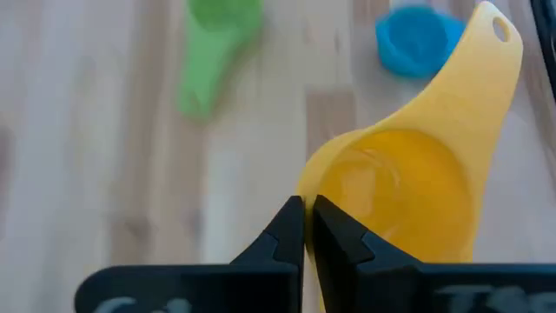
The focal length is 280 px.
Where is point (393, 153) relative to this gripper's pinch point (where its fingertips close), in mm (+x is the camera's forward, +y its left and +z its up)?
(22, -43, 22)

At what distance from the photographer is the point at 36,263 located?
0.248m

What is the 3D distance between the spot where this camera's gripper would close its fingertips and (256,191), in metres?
0.167

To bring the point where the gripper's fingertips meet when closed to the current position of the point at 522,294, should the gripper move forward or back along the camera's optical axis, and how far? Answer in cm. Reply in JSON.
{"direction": "back", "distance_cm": 7.4}

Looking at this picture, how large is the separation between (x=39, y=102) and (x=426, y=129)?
0.365 metres

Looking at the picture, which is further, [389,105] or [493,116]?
[389,105]

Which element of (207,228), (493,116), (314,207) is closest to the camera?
(314,207)

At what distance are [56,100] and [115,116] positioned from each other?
0.067m

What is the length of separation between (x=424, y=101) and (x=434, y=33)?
0.715 feet

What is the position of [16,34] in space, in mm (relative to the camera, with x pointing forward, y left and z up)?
(318, 301, 143)

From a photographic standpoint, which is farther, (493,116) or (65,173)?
(65,173)

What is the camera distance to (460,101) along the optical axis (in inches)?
4.86

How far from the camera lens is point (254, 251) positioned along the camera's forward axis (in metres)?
0.064

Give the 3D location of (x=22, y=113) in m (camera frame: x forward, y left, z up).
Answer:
(0.290, 0.269, 0.048)

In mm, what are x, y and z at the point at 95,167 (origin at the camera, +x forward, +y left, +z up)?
(275, 182, -8)

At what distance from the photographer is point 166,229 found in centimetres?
26.1

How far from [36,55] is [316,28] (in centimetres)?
31.7

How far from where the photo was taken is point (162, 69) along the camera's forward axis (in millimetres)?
310

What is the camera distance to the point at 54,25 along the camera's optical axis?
32.3cm

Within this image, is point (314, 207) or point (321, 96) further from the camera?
point (321, 96)

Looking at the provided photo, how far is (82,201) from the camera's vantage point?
0.871ft

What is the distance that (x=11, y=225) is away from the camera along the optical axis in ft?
0.845

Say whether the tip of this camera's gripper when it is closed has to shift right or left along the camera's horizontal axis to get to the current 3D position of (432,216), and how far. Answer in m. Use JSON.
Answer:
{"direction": "right", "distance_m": 0.062}

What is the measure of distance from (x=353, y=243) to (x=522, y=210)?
0.302 m

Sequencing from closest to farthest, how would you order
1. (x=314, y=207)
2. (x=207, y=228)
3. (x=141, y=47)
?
(x=314, y=207) < (x=207, y=228) < (x=141, y=47)

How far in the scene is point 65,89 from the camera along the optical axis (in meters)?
0.299

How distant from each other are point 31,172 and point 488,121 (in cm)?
36.9
